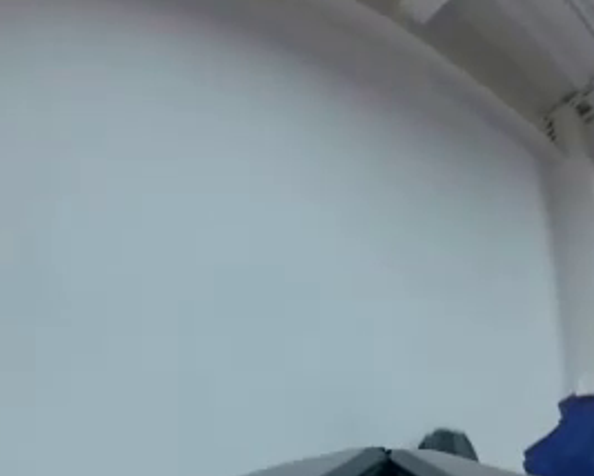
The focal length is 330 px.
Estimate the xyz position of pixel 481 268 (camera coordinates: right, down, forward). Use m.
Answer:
(0.822, 0.116, 1.355)

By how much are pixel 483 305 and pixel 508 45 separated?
177.1cm

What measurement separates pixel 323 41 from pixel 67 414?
1.588 meters

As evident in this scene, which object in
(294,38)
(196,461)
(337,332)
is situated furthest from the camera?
(294,38)

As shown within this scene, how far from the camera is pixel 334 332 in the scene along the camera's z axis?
0.974 metres

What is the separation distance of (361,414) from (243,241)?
24.59 inches

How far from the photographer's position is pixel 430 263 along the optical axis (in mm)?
1232

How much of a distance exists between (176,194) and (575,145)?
97.86 inches

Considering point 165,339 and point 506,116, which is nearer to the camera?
point 165,339

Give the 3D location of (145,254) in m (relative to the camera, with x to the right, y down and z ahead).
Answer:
(-0.380, 0.034, 0.834)

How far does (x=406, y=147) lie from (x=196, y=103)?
0.840 m

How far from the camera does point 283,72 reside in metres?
1.252

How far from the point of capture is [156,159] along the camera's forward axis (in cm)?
93.8

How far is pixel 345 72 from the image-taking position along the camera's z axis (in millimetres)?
1396

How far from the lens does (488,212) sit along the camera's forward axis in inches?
58.97

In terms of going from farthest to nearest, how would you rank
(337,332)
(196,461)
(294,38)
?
(294,38)
(337,332)
(196,461)

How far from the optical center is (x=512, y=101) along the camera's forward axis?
1.937 m

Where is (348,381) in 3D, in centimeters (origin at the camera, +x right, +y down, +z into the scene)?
(14.6, 42.9, 93.3)

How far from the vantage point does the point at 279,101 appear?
119.2 cm

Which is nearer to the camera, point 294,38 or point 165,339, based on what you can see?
point 165,339

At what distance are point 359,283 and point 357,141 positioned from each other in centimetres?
56.5

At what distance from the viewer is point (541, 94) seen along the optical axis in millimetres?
2038

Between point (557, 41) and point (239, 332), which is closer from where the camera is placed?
point (239, 332)
